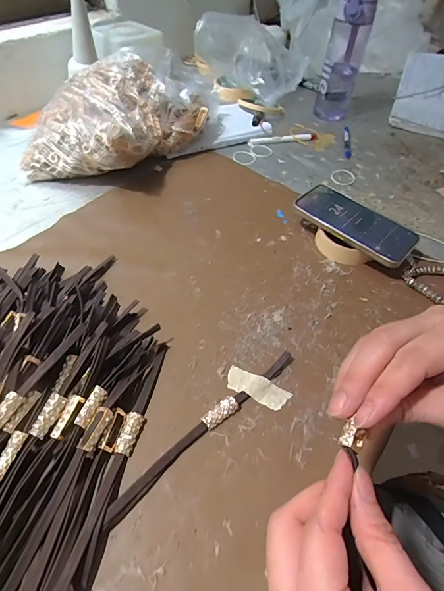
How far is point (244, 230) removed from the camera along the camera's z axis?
0.517 metres

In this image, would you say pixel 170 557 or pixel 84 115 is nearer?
pixel 170 557

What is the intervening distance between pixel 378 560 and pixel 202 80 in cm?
91.0

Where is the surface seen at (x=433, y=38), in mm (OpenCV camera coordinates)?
(566, -687, 980)

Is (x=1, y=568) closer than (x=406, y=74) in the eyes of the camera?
Yes

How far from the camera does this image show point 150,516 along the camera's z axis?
0.925ft

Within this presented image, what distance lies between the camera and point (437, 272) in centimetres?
46.7

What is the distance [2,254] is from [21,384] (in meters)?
0.229

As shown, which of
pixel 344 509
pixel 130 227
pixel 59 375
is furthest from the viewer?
pixel 130 227

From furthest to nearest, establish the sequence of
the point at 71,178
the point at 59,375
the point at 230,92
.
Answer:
the point at 230,92 → the point at 71,178 → the point at 59,375

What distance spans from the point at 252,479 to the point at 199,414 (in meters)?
0.071

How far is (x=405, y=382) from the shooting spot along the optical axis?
197 millimetres

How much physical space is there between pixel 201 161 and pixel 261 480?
1.660 feet

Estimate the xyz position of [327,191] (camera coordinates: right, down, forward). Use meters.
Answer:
(0.149, -0.147, 0.517)

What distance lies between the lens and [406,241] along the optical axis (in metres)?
0.462

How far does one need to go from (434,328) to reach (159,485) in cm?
23.5

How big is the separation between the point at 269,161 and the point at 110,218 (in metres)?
0.306

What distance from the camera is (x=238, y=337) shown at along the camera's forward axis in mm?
396

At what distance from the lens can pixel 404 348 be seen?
8.06 inches

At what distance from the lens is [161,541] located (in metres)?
0.271

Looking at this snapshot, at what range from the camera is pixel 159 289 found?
42.9 centimetres

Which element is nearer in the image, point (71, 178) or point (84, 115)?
point (84, 115)

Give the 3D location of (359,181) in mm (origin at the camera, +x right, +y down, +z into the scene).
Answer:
(231, -191, 618)
